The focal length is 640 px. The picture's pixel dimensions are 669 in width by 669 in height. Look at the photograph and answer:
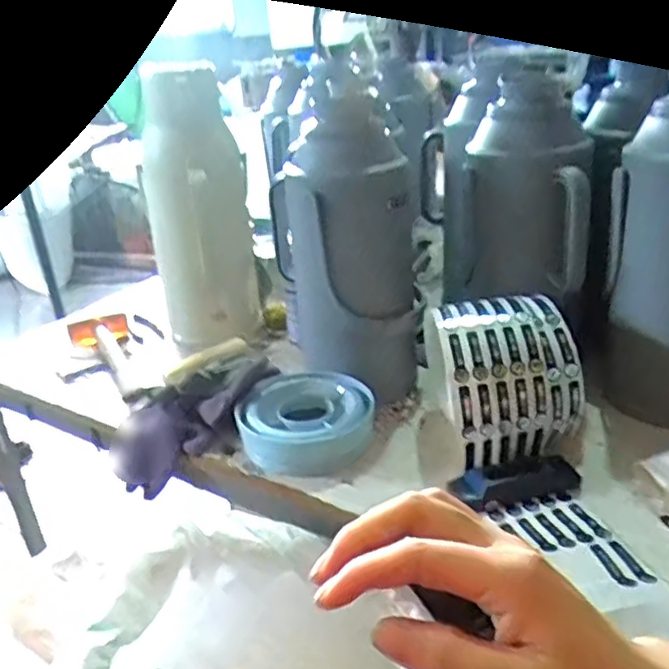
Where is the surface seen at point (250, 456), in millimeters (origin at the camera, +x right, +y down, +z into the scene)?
(-94, 137, 722)

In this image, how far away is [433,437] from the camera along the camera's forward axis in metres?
0.75

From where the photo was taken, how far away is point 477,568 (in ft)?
0.85

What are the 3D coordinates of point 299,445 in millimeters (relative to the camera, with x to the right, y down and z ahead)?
(-38, 120, 694)

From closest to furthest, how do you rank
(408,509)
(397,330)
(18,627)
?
(408,509)
(397,330)
(18,627)

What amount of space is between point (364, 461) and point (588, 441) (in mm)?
239

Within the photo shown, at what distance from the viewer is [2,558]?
4.758 feet

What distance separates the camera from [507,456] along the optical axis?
0.65 metres

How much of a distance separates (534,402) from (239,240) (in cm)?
51.7

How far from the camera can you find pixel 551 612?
25.5 centimetres

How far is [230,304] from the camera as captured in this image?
38.86 inches

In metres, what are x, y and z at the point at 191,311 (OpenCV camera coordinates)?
(-0.224, -0.036, 1.006)

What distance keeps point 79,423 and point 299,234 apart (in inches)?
15.21

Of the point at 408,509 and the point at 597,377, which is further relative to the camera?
the point at 597,377

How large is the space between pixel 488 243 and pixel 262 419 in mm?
365

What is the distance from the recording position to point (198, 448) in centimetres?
74.0

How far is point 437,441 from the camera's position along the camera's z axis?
2.418 feet

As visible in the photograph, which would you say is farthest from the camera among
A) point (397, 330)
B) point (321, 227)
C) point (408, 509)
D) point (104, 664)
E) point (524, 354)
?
point (397, 330)

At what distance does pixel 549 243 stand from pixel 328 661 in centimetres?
51.4

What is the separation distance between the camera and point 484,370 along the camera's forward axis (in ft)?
2.10

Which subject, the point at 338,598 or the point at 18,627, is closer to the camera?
the point at 338,598

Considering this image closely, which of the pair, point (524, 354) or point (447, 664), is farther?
point (524, 354)

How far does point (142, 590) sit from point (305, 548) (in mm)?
157
